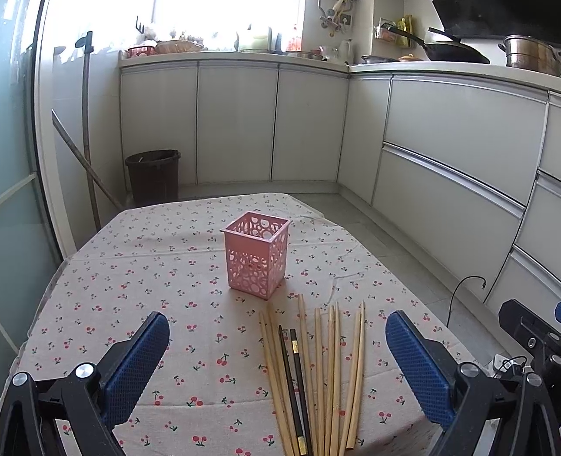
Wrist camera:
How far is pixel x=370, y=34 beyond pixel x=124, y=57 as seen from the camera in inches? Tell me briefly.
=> Close to 17.4 inches.
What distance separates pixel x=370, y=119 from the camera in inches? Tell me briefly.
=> Close to 45.9 inches.
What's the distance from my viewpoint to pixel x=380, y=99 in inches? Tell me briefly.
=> Looks like 42.0 inches.
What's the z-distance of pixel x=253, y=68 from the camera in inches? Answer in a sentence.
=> Its depth is about 45.5 inches.
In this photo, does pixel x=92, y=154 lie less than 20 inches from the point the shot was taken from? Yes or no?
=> no
